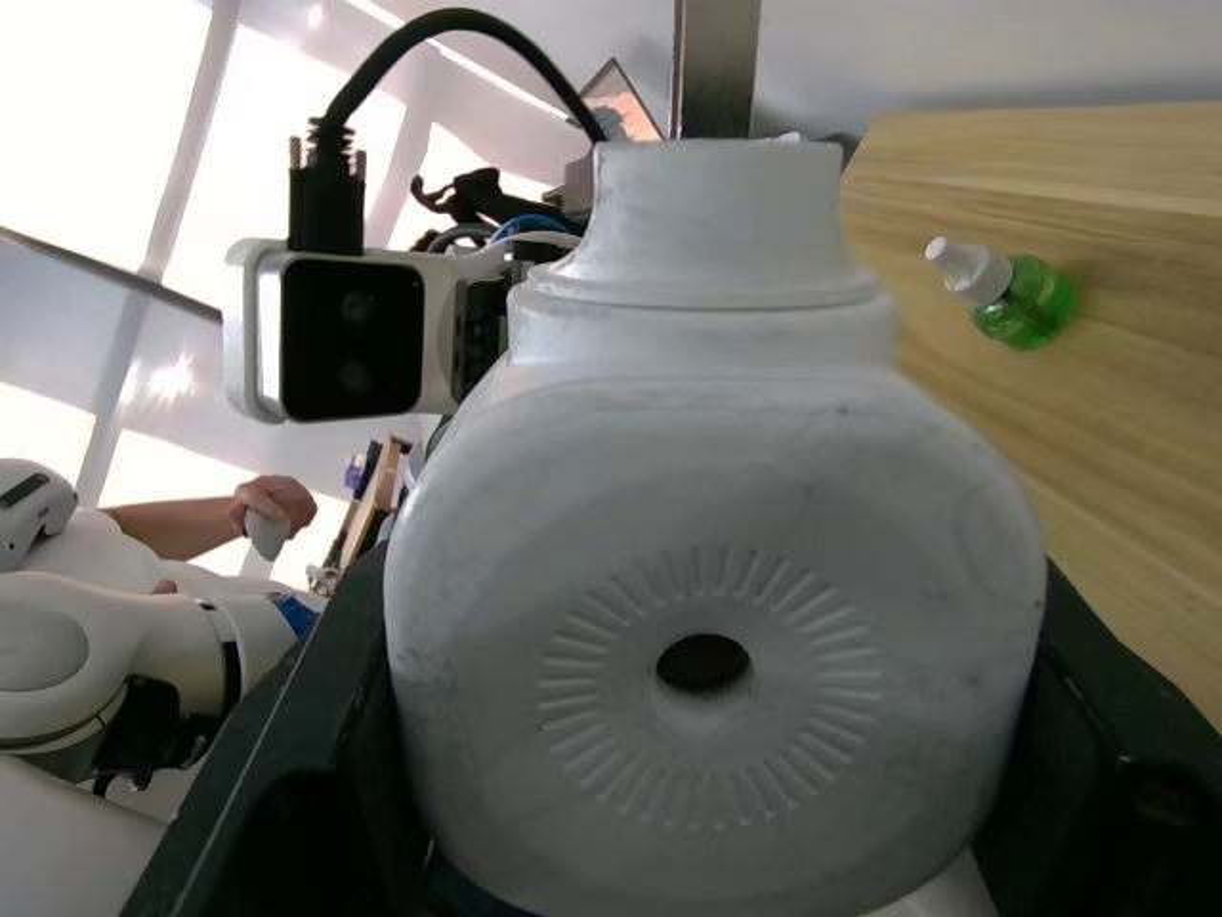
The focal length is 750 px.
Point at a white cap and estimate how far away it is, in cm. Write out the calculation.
Pixel: (978, 272)
Opposite edges: (931, 244), (1005, 290)
Apparent size = sqrt((1005 - 931)^2 + (290 - 244)^2) = 87 px
True size ≈ 4.1 cm
Distance from the camera = focal length * true size / apparent size = 750 * 4.1 / 87 = 35.3 cm
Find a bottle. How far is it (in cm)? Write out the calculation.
Pixel: (1024, 300)
Opposite edges: (977, 326), (1012, 256)
Apparent size = sqrt((1012 - 977)^2 + (326 - 256)^2) = 78 px
True size ≈ 3.6 cm
Distance from the camera = focal length * true size / apparent size = 750 * 3.6 / 78 = 34.6 cm
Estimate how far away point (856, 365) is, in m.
0.065
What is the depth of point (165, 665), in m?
0.302
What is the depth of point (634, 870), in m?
0.069
